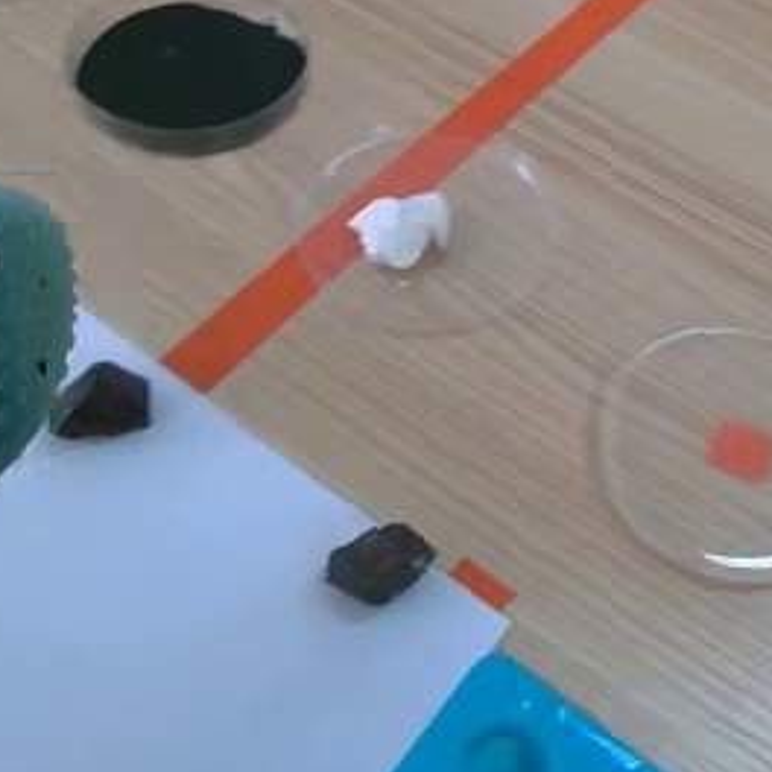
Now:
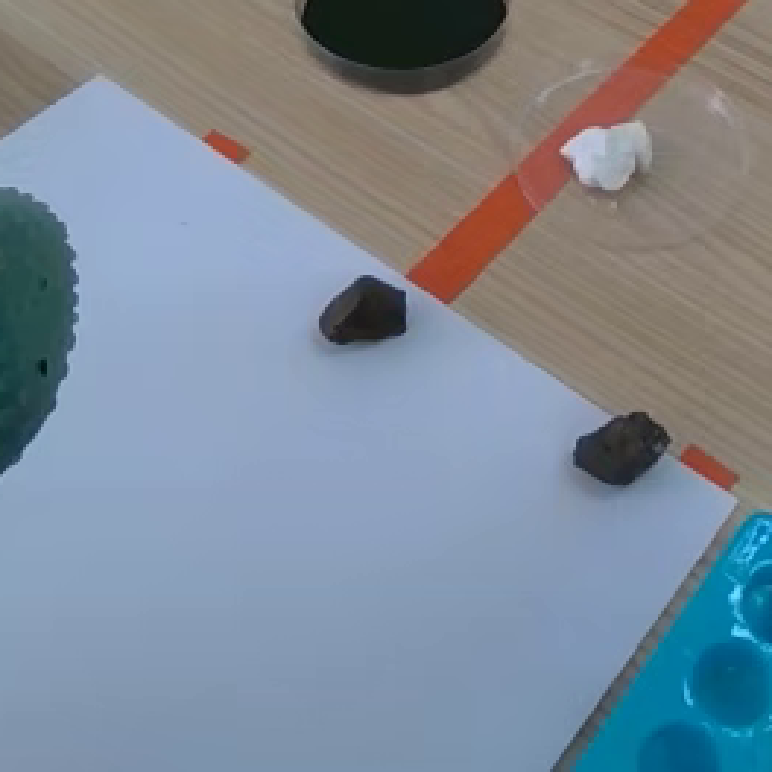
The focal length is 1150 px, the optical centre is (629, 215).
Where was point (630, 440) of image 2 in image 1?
[385, 554]
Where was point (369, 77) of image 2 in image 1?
[145, 137]
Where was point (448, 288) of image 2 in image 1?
[207, 374]
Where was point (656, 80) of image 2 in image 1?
[465, 148]
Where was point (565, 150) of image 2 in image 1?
[354, 222]
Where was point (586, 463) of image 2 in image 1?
[338, 579]
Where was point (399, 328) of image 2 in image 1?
[140, 422]
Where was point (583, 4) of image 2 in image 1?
[393, 64]
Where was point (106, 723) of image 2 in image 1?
out of view
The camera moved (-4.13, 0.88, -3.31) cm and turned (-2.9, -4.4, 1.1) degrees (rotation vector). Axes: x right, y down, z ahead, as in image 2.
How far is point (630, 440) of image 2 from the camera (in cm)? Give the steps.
In image 1: (385, 554)
Lens distortion: small
With the camera's turn undone = (385, 554) rotated by (2.9, 4.4, -1.1) degrees = (484, 491)
Parallax in x = 484 - 630 = -146 px
Pixels from centre = 484 - 629 = -145 px
Depth = (focal length * move right - pixels from centre * move ahead) / parallax = (1150 * (-4.13) - (-145) * (-3.31)) / (-146) = (-4749.5 - 479.95) / (-146) = -5229.45 / (-146) = 35.8 cm
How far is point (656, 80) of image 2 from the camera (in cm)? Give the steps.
In image 1: (465, 148)
Lens distortion: small
With the camera's turn undone = (465, 148) rotated by (2.9, 4.4, -1.1) degrees = (552, 92)
Parallax in x = 552 - 656 = -104 px
Pixels from centre = 552 - 629 = -77 px
Depth = (focal length * move right - pixels from centre * move ahead) / parallax = (1150 * (-4.13) - (-77) * (-3.31)) / (-104) = (-4749.5 - 254.87) / (-104) = -5004.37 / (-104) = 48.1 cm
